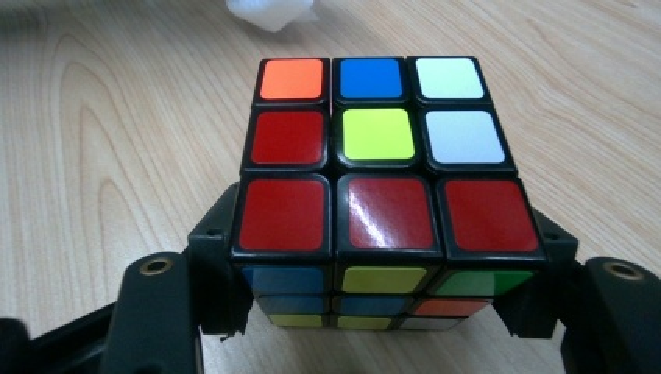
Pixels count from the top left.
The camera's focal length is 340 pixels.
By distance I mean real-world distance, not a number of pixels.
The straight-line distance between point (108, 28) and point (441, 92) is 0.208 m.
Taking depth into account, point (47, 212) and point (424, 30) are 0.195 m apart.
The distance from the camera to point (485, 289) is 0.061 m.
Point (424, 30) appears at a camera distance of 0.184 m.
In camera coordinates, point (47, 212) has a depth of 0.129 m.
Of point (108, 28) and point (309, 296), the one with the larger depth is point (108, 28).
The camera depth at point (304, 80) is 0.075 m.
